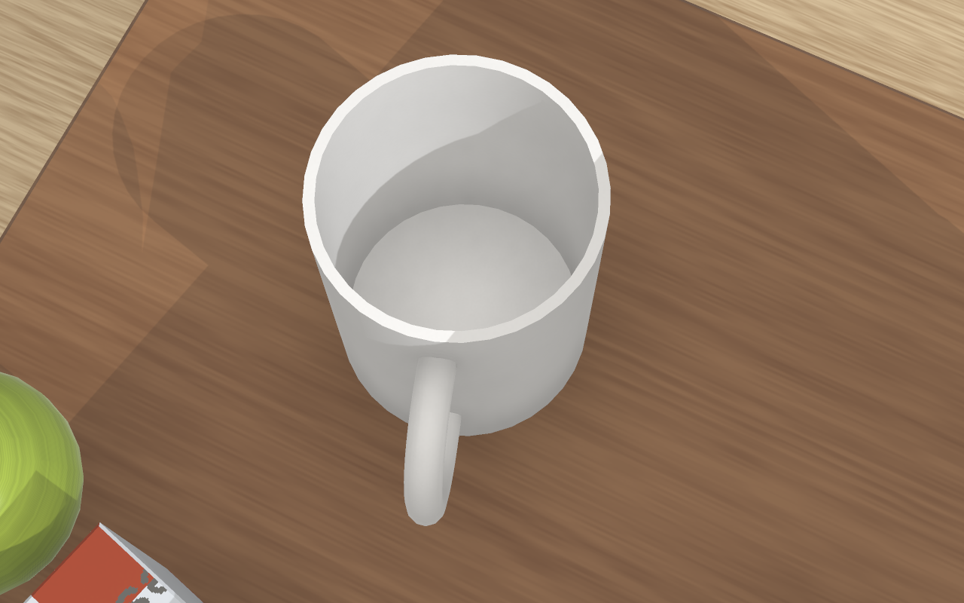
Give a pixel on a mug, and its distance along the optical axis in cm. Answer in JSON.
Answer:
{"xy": [457, 247], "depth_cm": 49.6}

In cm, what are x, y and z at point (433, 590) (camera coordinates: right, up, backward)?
(-1.4, -8.6, -46.8)

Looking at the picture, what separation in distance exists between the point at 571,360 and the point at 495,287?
0.041m

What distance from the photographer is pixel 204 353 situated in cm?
49.0

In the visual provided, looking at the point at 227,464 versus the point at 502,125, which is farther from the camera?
the point at 227,464

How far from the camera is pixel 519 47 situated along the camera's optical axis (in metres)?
0.521

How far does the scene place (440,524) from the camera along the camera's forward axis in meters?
0.474

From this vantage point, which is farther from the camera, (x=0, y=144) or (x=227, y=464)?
(x=0, y=144)

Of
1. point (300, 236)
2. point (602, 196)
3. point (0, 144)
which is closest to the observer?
point (602, 196)

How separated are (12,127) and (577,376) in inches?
31.48

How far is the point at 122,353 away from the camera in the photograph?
1.609 feet

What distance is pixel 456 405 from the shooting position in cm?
44.4

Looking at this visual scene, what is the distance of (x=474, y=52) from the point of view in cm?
52.0

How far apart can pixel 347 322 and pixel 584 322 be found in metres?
0.070

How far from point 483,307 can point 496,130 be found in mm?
70

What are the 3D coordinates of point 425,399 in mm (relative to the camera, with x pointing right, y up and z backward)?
(-14, -24, -392)

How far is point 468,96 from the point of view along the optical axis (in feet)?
1.387

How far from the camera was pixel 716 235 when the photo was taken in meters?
0.501
